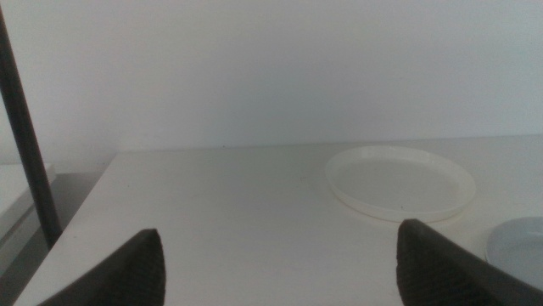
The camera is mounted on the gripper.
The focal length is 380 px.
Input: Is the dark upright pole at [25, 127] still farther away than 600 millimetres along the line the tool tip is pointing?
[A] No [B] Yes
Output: A
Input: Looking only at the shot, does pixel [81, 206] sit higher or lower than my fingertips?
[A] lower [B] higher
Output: B
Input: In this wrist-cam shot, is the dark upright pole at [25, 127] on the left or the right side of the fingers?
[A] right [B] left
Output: B
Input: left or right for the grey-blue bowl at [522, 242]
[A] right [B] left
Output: A
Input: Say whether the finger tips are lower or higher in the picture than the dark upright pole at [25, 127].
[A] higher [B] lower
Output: B
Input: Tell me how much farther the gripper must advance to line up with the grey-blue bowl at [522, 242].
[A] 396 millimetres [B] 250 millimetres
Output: B
